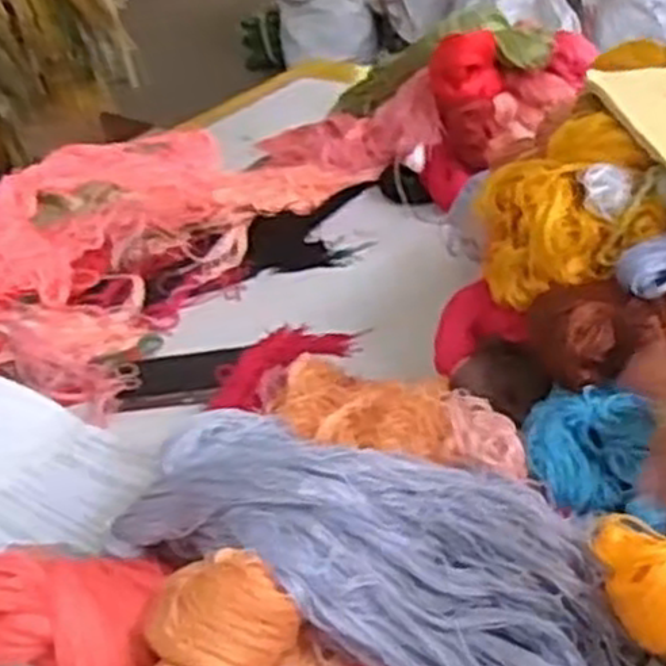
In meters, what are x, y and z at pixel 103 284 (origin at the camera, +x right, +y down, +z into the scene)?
(-0.227, -0.046, 1.066)

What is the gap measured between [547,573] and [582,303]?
198mm

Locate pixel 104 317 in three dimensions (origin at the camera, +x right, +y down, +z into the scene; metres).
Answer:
(-0.219, -0.012, 1.034)

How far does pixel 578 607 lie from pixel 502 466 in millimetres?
118

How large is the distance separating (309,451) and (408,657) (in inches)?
5.41

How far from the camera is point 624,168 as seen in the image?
68.5 centimetres

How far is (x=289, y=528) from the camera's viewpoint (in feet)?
1.89

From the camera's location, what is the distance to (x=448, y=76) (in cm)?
110.8

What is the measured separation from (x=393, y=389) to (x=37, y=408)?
35.5 cm

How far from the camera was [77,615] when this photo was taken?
589 mm

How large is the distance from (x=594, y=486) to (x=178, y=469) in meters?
0.27

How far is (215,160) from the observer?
140.9cm

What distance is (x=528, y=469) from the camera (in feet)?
2.15

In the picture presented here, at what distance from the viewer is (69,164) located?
1.21 meters

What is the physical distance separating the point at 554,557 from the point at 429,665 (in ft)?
0.32

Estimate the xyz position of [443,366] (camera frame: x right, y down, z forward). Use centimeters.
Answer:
(9.5, 2.9, 82.7)

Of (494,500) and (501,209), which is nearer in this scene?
(494,500)

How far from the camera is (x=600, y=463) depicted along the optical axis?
63.3 cm

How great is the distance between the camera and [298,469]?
0.60 meters
